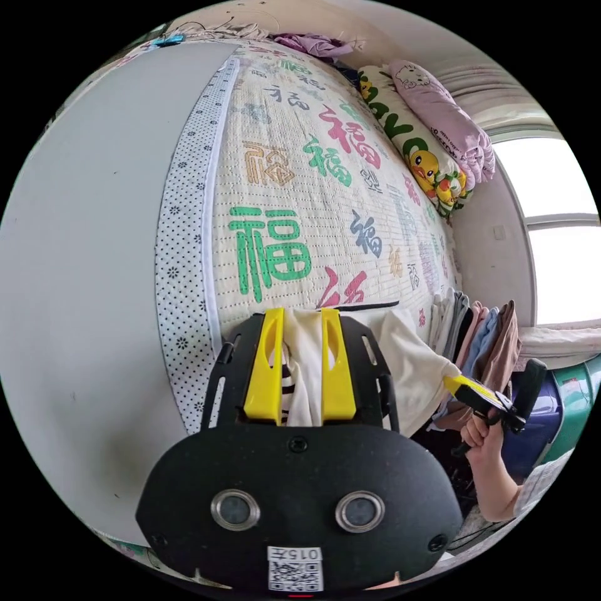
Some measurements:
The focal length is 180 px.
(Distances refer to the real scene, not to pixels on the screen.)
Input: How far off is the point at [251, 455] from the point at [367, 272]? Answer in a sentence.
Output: From the point at [367, 272] to the point at [251, 455] it is 249 mm.
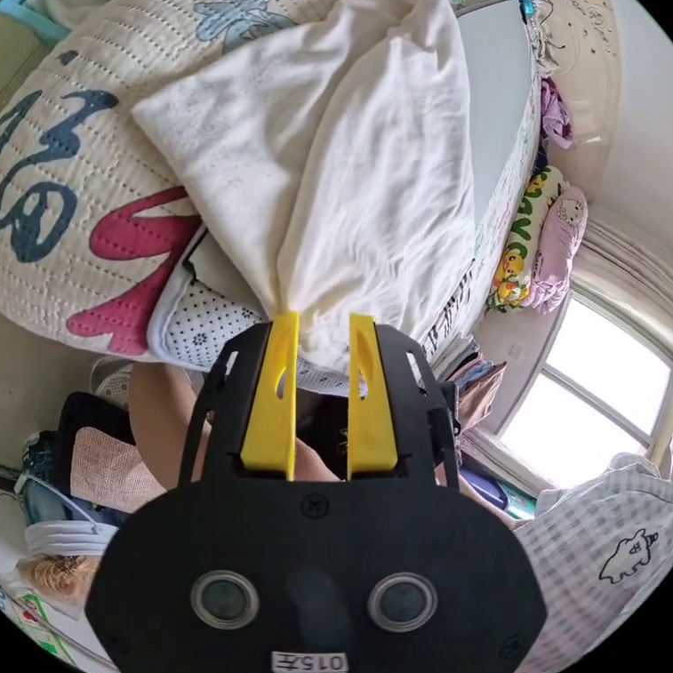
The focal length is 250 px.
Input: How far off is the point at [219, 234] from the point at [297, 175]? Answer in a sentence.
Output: From the point at [297, 175] to the point at [219, 234] it is 57 mm.
